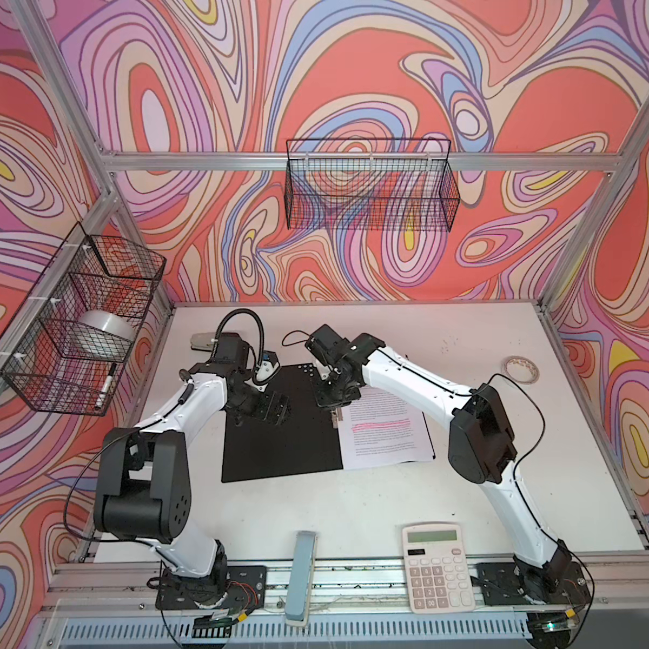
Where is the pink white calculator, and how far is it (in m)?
(439, 580), 0.737 m
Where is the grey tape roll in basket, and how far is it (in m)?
(123, 329), 0.750 m
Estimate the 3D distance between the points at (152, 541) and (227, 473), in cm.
40.3
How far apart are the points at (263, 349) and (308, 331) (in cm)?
13.3
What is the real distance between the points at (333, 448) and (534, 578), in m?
0.457
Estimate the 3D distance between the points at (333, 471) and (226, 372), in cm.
37.8
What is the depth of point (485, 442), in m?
0.565
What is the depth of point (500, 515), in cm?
64.4
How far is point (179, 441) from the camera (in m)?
0.469
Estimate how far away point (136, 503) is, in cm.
45.6
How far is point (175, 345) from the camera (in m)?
1.128
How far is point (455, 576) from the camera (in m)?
0.741
